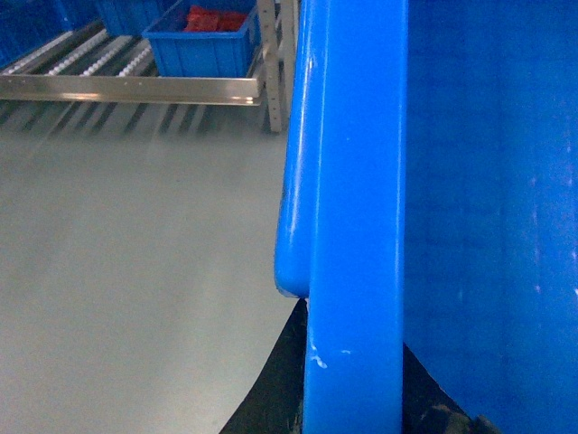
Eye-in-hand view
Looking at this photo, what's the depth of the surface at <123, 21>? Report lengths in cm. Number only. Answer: 159.2
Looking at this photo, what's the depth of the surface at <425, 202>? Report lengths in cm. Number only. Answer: 21.6
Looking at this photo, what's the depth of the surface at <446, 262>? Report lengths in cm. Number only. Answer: 21.0
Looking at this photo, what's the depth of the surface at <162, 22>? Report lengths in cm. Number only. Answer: 130.9
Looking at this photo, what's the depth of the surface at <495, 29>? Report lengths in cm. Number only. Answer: 23.5
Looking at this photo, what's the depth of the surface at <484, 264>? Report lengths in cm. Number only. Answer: 20.9
